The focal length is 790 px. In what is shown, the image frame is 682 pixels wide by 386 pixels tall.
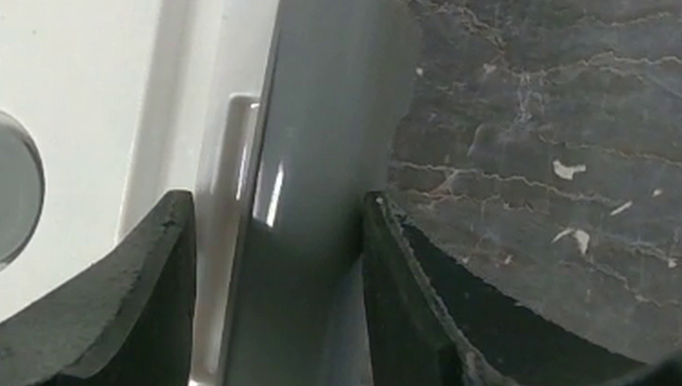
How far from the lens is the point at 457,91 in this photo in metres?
0.298

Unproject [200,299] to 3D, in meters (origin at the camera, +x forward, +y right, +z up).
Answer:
(0.145, -0.026, -0.019)

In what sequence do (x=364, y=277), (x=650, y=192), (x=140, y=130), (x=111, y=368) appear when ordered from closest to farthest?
1. (x=111, y=368)
2. (x=364, y=277)
3. (x=140, y=130)
4. (x=650, y=192)

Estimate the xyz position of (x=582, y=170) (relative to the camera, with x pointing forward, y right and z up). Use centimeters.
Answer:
(28.7, 8.6, 0.9)

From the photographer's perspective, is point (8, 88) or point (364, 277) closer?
point (364, 277)

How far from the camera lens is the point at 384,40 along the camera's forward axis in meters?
0.139

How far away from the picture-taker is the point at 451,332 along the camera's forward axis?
0.274 feet

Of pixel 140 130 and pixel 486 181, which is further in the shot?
pixel 486 181

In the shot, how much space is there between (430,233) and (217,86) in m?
0.162

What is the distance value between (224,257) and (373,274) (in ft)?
0.107

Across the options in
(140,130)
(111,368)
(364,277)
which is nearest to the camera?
(111,368)

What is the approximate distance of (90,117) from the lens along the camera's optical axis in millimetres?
164

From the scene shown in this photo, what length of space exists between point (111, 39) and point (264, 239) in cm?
6.1

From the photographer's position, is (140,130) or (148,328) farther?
(140,130)

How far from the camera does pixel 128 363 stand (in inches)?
3.08

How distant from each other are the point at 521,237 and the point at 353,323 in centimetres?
16.0

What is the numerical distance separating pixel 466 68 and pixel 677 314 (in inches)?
4.40

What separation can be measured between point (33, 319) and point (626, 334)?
238mm

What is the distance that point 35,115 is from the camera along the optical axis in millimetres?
167

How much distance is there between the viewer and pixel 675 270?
0.279 m

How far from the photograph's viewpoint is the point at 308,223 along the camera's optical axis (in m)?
0.137

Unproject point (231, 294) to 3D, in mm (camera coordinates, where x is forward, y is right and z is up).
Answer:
(140, -19, -18)

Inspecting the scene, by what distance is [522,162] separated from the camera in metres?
0.292
